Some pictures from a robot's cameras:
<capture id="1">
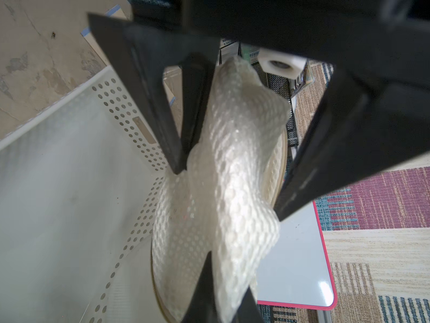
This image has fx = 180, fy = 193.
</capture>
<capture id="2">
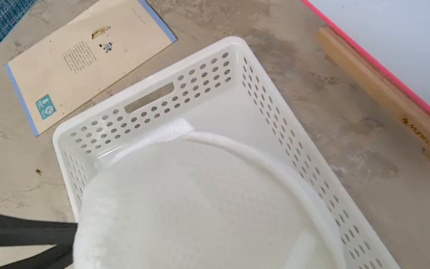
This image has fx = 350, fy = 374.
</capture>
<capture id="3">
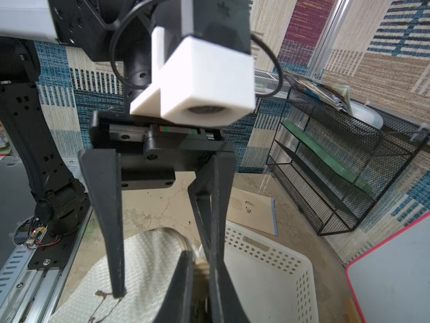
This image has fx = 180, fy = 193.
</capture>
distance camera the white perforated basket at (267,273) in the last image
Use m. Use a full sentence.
The depth of the white perforated basket at (267,273) in the last image is 0.490 m.

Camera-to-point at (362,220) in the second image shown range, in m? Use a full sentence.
The camera is separated from the point at (362,220) in the second image shown by 0.335 m.

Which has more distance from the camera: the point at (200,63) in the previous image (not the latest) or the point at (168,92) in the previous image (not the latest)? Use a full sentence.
In terms of distance to the camera, between the point at (168,92) in the previous image (not the latest) and the point at (200,63) in the previous image (not the latest) the larger belongs to the point at (168,92) in the previous image (not the latest).

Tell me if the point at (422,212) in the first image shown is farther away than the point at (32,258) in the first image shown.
Yes.

